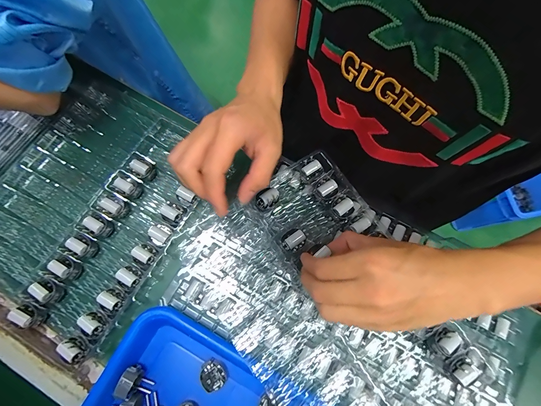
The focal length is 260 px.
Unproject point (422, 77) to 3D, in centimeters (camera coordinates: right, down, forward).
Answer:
(11.8, -9.8, 20.1)

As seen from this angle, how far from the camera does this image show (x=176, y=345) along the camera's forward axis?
28.4 cm

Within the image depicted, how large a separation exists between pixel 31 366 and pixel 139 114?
1.035 ft

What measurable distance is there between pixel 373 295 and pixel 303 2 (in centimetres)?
25.8

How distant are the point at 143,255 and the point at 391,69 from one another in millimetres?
303

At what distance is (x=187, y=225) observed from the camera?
0.995ft

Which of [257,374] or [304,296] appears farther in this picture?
[304,296]

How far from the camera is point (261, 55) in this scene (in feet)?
0.926

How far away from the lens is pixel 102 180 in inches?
13.26

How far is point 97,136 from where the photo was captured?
342 millimetres

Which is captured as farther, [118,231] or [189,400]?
[118,231]

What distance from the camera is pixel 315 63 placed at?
0.269 metres

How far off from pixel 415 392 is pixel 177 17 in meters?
1.908

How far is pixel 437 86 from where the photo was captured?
0.648 ft

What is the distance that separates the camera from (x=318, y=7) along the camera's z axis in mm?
224

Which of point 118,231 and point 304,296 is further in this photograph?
point 118,231

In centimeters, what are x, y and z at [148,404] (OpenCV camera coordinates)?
(-12.4, 20.4, 26.2)

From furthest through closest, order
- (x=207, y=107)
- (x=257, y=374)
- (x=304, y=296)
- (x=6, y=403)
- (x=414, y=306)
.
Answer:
1. (x=207, y=107)
2. (x=6, y=403)
3. (x=304, y=296)
4. (x=257, y=374)
5. (x=414, y=306)

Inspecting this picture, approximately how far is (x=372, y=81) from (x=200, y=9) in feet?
5.922

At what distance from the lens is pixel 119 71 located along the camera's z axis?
435mm

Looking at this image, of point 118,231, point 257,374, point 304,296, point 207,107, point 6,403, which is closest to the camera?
point 257,374

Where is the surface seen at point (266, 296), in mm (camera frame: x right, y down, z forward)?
(-4, 101, 280)

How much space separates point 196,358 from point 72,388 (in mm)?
130
